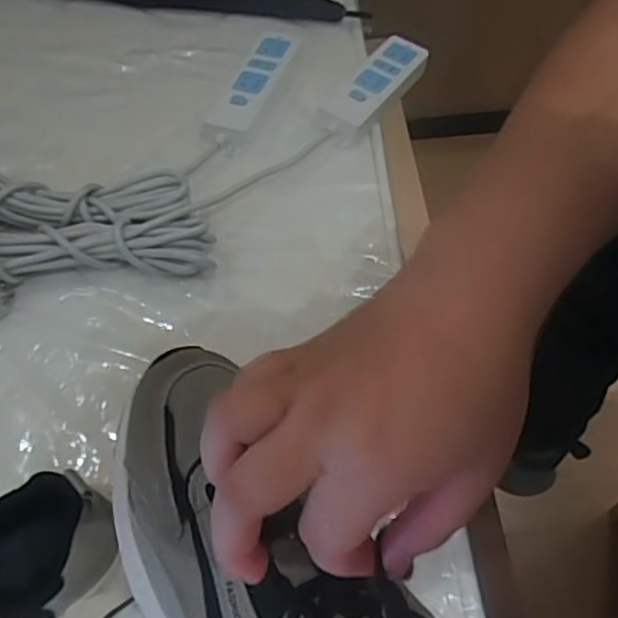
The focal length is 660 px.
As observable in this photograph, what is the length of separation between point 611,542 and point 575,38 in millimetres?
861

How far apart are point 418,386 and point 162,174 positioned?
48.0 centimetres

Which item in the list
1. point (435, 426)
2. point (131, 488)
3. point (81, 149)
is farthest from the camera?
point (81, 149)

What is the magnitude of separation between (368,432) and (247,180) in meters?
0.481

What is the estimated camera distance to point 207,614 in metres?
0.286

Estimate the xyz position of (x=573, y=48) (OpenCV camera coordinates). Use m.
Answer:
(0.115, -0.114, 0.291)

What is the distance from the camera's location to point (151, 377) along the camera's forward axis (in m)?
0.349

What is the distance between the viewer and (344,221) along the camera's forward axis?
659mm

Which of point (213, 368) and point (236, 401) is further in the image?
point (213, 368)

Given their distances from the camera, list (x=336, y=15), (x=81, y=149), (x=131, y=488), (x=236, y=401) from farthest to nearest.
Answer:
(x=336, y=15) → (x=81, y=149) → (x=131, y=488) → (x=236, y=401)

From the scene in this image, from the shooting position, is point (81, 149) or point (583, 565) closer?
point (81, 149)

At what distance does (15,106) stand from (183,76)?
0.192m

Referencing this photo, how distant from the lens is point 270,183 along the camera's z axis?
671 mm

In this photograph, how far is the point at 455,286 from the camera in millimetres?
245

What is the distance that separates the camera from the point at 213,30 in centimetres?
81.2

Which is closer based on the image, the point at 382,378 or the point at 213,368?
the point at 382,378

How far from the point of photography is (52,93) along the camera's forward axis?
75.1 cm

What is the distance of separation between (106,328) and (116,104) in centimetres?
29.6

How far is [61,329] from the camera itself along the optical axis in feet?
1.954

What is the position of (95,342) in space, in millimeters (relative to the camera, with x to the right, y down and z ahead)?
(-190, 30, 586)

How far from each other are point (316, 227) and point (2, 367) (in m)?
0.314

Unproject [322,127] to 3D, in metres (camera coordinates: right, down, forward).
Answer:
(0.015, -0.196, 0.715)

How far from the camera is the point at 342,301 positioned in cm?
60.6
